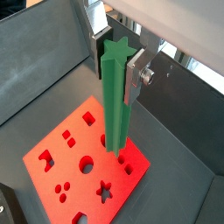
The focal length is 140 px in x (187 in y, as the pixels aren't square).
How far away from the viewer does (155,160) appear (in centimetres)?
39.1

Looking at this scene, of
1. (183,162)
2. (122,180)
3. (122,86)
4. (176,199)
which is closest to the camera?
(122,86)

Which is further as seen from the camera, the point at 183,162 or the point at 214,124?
the point at 183,162

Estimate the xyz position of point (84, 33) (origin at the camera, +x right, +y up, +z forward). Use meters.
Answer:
(-0.103, 0.241, 0.558)

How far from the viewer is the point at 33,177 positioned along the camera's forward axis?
326mm

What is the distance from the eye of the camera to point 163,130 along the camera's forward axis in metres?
0.43

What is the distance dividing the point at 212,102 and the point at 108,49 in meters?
0.28

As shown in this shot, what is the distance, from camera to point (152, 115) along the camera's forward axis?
0.46m

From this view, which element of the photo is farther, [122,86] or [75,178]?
[75,178]

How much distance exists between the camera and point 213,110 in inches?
11.76

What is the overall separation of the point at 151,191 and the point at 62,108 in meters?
0.34

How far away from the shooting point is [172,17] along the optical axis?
66 millimetres

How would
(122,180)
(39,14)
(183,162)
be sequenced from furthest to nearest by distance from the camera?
(39,14) → (183,162) → (122,180)

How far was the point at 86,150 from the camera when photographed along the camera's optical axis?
1.167 feet

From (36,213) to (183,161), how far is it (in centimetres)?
40.6

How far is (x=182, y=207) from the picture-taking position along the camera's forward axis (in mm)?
340

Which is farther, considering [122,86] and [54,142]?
[54,142]

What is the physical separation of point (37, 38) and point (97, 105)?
285mm

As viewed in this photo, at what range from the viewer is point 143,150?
404mm

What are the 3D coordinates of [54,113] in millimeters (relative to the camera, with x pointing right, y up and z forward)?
(-186, -4, 463)

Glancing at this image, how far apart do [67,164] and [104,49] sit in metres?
0.27

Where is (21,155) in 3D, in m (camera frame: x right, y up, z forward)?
(-0.260, -0.096, 0.399)

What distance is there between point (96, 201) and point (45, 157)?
0.17m
